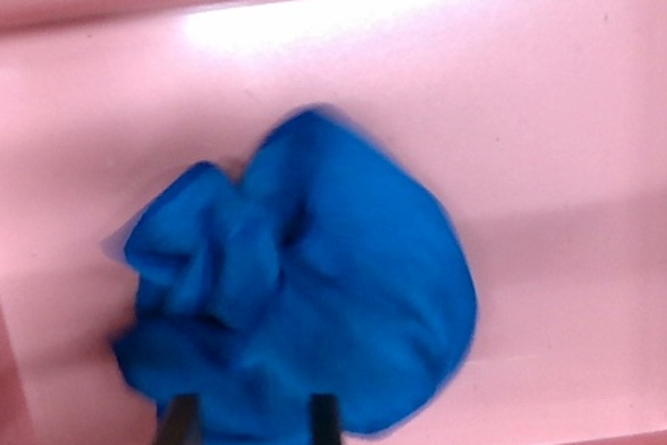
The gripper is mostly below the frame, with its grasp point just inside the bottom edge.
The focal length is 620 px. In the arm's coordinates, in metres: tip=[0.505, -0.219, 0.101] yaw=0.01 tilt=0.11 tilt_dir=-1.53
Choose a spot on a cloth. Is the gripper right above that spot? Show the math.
Cloth: at (312, 274)
Going straight down, the gripper lands at: (262, 316)
Gap right in the image: about 0.019 m
Gap up in the image: about 0.015 m
Image right, in the arm's axes = (cos(yaw), sin(yaw)) = (cos(0.01), sin(0.01)) = (1.000, 0.010)
Image up, in the arm's axes = (-sin(yaw), cos(yaw)) = (-0.010, 1.000)
Move = gap right * image right + gap up * image up = 0.019 * (1.000, 0.010) + 0.015 * (-0.010, 1.000) = (0.019, 0.015) m
Goal = tip + move = (0.505, -0.219) + (0.019, 0.015) = (0.524, -0.204) m
Distance to move = sqrt(0.019^2 + 0.015^2) = 0.024 m
Lined up (within 0.02 m)? 0.024 >= 0.02, so no
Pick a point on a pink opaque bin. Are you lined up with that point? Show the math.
Pink opaque bin: at (563, 35)
Going straight down, the gripper lands at: (262, 316)
Gap right in the image: about 0.120 m
Gap up in the image: about 0.105 m
Image right, in the arm's axes = (cos(yaw), sin(yaw)) = (cos(0.01), sin(0.01)) = (1.000, 0.010)
Image up, in the arm's axes = (-sin(yaw), cos(yaw)) = (-0.010, 1.000)
Move = gap right * image right + gap up * image up = 0.120 * (1.000, 0.010) + 0.105 * (-0.010, 1.000) = (0.119, 0.106) m
Goal = tip + move = (0.505, -0.219) + (0.119, 0.106) = (0.624, -0.113) m
Distance to move = sqrt(0.119^2 + 0.106^2) = 0.159 m
Lined up (within 0.02 m)? 0.159 >= 0.02, so no
